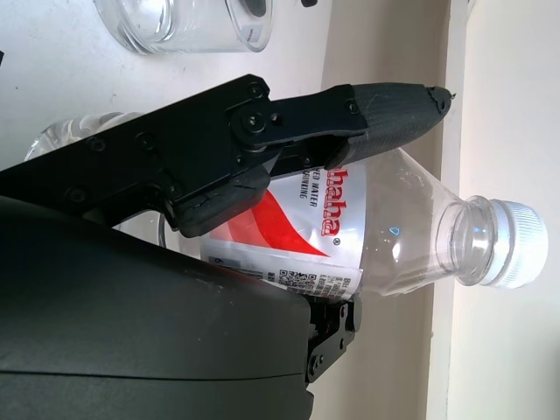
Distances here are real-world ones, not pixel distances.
1. How far is the spot at (80, 304) to the spot at (433, 51)?
around 31.7 in
2. which is nearer, the spot at (351, 108) or the spot at (375, 357)
the spot at (351, 108)
3. Along the viewing direction, how far away is the spot at (433, 51)?
around 27.6 in
4. what is distance of the spot at (80, 304) to the camera
around 2.0 in
5. How far into the scene is the spot at (486, 158), counting from the camera?
around 28.2 in
6. In this picture, how far from the camera is the spot at (8, 100)?
around 6.2 in
7. How far off is the spot at (154, 60) from whoever took this picture?
around 9.9 in
